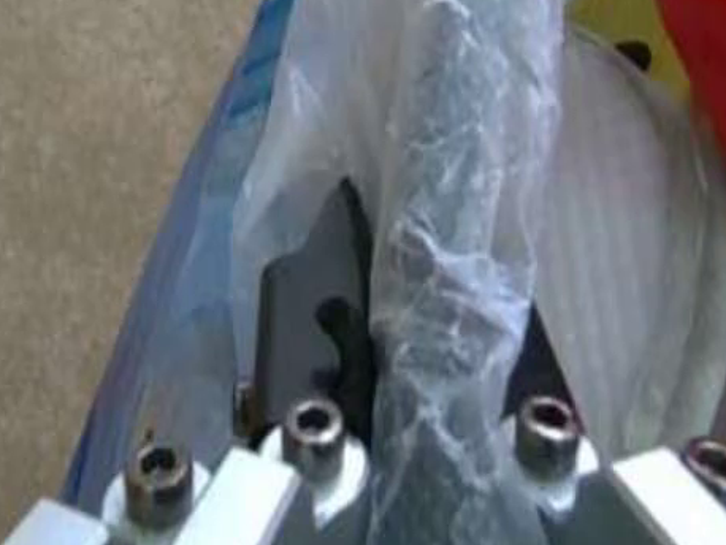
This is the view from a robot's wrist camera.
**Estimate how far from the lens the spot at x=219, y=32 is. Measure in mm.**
634 mm

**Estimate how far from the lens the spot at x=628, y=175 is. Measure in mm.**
142 mm

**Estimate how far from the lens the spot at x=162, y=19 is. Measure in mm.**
626 mm

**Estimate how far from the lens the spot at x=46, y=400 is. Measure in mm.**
466 mm

